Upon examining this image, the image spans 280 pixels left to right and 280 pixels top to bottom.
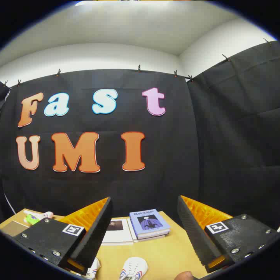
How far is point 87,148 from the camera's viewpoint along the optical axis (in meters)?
0.802

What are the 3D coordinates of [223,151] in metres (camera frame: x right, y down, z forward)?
(0.576, 0.082, 0.746)

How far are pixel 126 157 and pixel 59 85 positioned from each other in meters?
0.896

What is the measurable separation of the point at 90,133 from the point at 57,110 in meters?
0.360

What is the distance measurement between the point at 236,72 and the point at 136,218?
1246mm

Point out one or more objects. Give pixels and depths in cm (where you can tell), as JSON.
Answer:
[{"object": "blue cover", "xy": [149, 223], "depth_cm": 46.0}, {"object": "wooden table", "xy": [160, 252]}]

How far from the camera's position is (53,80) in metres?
0.834

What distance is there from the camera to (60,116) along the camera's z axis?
801 mm

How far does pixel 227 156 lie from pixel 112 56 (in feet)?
5.935

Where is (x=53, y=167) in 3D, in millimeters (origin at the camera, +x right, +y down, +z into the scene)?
(-607, 214, 728)

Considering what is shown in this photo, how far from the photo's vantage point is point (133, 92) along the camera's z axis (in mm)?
948

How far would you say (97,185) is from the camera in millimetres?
772

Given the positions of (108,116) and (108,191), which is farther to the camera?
(108,116)

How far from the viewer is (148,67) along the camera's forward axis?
1.406 meters

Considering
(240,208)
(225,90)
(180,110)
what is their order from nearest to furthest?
(240,208), (225,90), (180,110)

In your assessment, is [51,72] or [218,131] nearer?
[218,131]

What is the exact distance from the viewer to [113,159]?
82.8 centimetres

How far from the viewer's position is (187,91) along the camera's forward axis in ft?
3.471
